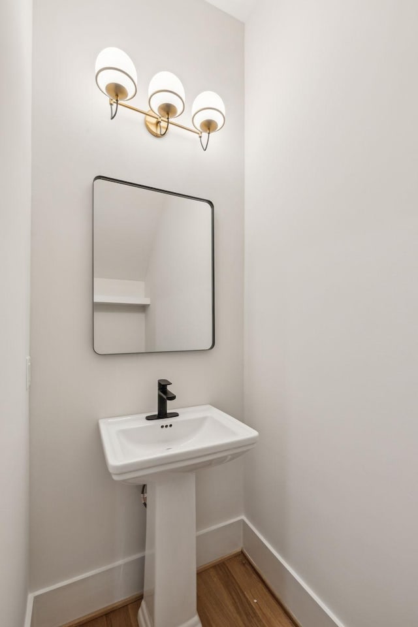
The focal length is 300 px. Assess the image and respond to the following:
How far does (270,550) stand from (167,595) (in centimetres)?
52

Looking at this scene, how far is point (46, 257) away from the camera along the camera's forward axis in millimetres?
1201

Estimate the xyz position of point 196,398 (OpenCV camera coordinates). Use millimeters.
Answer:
(-64, 431, 1524)

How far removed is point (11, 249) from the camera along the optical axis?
0.76m

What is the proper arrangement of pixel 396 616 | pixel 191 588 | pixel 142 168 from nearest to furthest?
pixel 396 616 < pixel 191 588 < pixel 142 168

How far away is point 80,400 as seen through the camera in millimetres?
1257

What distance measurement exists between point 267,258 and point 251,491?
1214mm

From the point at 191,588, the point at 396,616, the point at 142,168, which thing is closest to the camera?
the point at 396,616

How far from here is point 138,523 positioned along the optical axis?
1369 mm

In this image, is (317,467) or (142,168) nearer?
(317,467)

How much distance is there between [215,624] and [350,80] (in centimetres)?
213

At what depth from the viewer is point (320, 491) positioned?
1.15 m

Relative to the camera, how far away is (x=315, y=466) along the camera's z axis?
1177 millimetres

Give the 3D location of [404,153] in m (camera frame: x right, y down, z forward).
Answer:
(0.57, -0.47, 0.88)

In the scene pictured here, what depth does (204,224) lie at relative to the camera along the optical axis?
61.0 inches

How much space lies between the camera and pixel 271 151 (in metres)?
1.46

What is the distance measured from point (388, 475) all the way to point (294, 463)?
435 mm

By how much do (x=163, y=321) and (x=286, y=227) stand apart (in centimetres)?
71

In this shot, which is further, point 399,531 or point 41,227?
point 41,227

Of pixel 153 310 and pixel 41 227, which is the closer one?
pixel 41 227

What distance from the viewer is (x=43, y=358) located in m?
1.19

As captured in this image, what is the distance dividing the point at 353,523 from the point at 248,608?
699mm

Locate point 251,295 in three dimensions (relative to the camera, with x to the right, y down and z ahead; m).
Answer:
(0.22, -0.10, 1.60)
